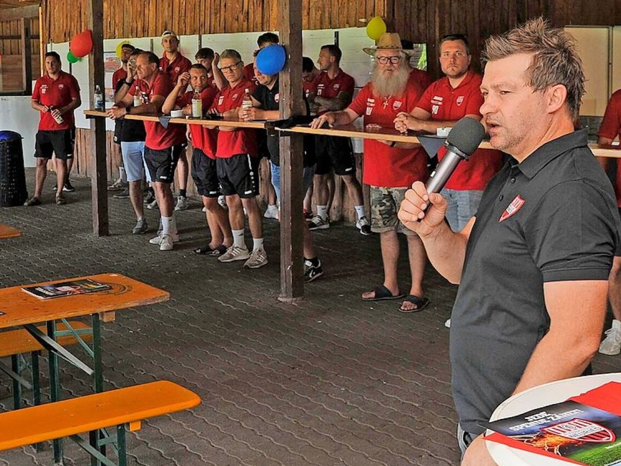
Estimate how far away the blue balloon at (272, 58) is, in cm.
643.4
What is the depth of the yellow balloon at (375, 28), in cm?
862.5
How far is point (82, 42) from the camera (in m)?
8.664
